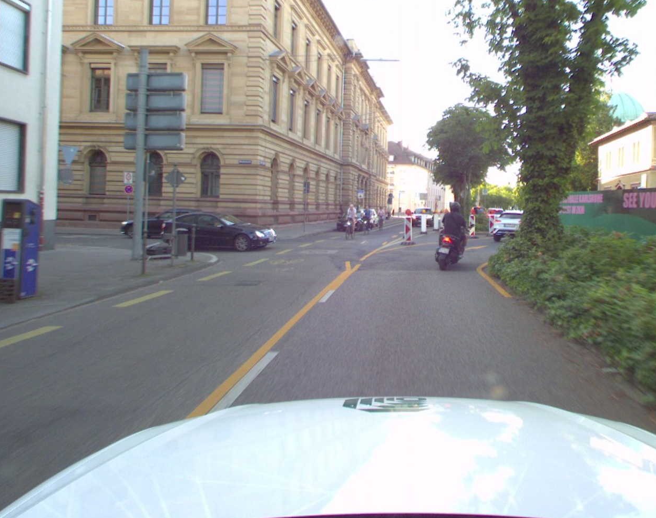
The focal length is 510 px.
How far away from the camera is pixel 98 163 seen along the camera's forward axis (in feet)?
97.7

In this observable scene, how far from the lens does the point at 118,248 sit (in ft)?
66.4

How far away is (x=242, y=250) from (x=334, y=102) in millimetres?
27523

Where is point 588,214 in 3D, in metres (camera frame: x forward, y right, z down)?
(13.65, 7.36, -1.23)

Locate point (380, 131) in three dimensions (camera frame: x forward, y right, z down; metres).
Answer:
(76.66, 8.36, -19.58)

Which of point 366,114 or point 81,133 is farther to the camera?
point 366,114

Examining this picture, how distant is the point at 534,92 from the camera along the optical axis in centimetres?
1016

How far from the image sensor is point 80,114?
2933cm

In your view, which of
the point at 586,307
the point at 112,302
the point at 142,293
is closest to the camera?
the point at 586,307

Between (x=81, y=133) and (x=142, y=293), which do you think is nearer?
(x=142, y=293)

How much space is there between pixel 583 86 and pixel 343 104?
40333 mm

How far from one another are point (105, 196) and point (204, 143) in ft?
20.6

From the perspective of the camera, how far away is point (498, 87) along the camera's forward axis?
1181 centimetres

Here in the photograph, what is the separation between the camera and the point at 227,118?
2792 cm

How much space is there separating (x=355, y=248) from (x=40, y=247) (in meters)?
11.6

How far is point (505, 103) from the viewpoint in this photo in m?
9.85

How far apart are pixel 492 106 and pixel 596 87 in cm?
223

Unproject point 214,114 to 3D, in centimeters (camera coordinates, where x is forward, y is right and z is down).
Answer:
(2831, -617, -797)

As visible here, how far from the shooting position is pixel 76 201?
29708 mm

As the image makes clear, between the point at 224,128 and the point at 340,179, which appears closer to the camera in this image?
the point at 224,128

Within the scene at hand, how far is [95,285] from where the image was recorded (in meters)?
10.8

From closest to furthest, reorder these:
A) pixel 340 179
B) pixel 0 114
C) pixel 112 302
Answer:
pixel 112 302
pixel 0 114
pixel 340 179

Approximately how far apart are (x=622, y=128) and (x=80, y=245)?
49244mm
